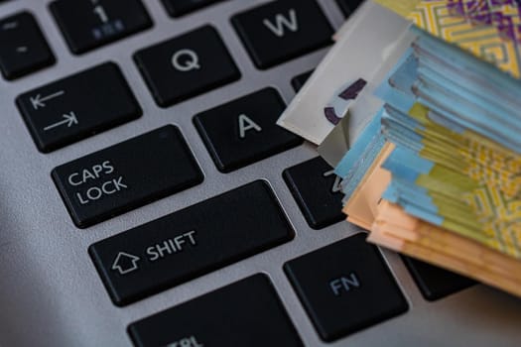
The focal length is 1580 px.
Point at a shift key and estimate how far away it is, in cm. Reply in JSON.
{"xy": [191, 242], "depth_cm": 26.0}
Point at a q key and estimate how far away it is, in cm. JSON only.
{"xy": [187, 65], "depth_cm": 27.7}
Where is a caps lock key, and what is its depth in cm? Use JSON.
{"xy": [127, 175], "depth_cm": 26.6}
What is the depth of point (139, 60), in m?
0.279
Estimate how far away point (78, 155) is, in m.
0.270
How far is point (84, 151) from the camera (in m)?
0.270
